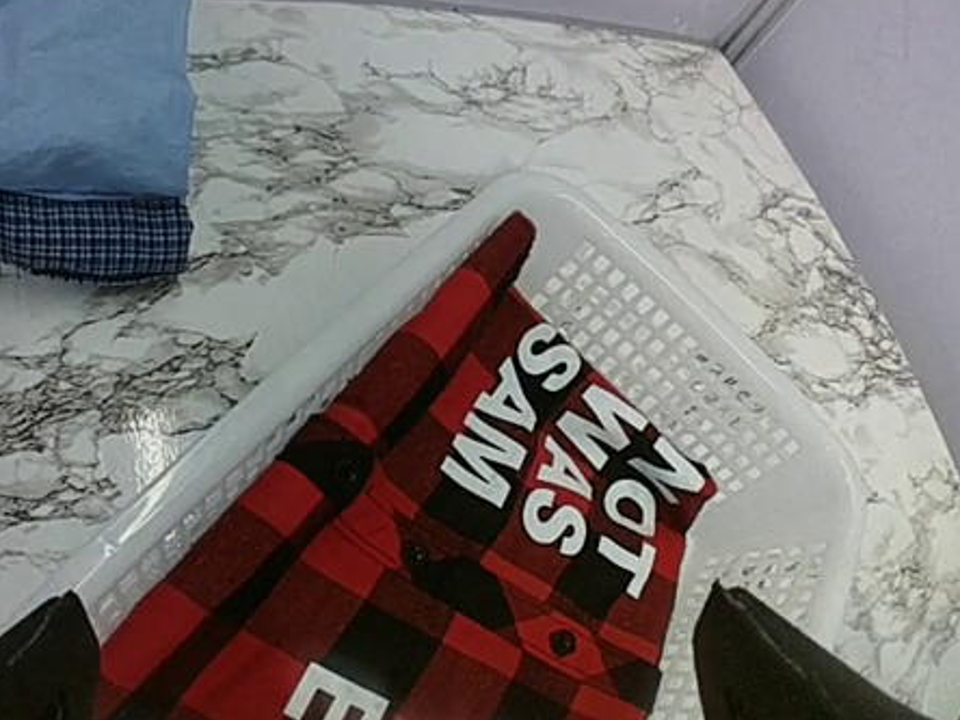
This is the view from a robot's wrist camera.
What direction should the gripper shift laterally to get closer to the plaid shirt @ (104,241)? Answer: left
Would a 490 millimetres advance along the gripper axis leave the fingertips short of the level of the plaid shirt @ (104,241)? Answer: no
